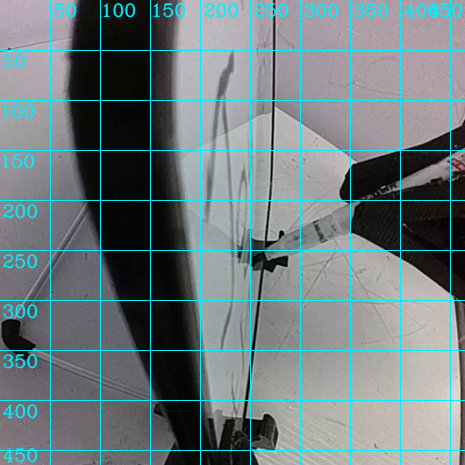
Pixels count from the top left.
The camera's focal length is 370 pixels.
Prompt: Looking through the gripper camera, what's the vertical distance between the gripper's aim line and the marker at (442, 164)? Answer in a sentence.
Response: Jog 6.8 centimetres up.

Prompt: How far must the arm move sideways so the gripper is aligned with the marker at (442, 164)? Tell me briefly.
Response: Roughly 7.8 centimetres to the right for the marker at (442, 164).

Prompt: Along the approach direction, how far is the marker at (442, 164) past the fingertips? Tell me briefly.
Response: Roughly 5.0 centimetres ahead of the tips.

